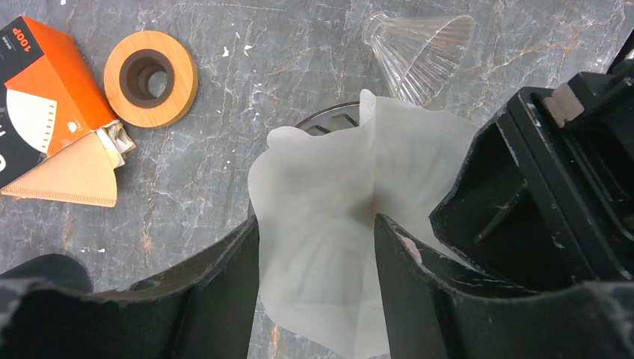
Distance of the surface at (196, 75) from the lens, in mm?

339 mm

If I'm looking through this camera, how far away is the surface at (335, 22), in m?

0.335 m

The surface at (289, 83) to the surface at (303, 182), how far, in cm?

21.9 cm

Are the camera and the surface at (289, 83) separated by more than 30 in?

no

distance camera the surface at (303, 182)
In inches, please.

6.0 in

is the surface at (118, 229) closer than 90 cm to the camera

yes

